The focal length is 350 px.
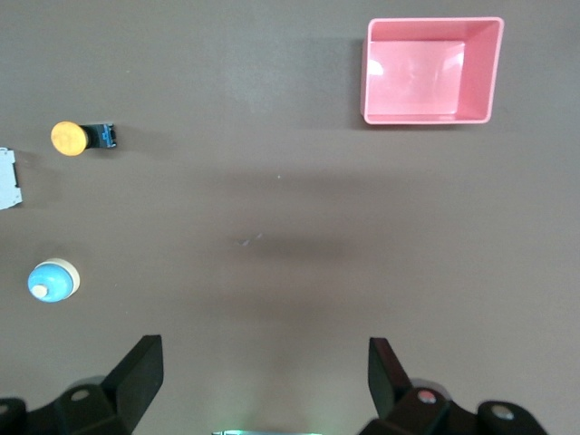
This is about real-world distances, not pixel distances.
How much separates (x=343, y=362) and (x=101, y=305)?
0.40 meters

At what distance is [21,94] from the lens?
1.506 ft

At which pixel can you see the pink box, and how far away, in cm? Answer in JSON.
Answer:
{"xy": [430, 70], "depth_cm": 44.8}

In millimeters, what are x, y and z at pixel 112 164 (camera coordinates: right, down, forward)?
(-249, -76, 485)

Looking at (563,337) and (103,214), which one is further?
(563,337)

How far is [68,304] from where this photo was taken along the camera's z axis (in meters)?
0.55

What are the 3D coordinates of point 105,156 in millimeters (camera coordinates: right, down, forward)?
(-258, -87, 482)

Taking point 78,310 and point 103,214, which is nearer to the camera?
point 103,214

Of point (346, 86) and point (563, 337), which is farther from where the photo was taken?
point (563, 337)

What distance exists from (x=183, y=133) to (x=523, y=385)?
67.8cm

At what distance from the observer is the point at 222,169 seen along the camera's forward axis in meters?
0.49

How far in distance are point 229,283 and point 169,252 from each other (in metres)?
0.10

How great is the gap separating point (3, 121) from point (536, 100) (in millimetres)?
714

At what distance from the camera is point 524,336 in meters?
0.56

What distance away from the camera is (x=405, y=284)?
535 mm

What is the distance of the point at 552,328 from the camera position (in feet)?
1.82

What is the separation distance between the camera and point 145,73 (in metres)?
0.45

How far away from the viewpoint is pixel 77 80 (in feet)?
1.49
